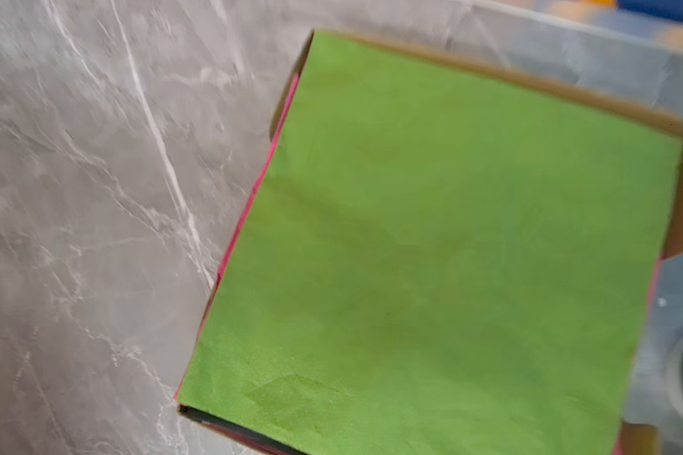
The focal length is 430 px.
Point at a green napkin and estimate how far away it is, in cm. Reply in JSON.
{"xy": [426, 317], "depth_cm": 21.6}
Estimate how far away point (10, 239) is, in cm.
28.8
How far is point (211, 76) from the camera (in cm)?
30.7
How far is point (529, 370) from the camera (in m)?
0.210
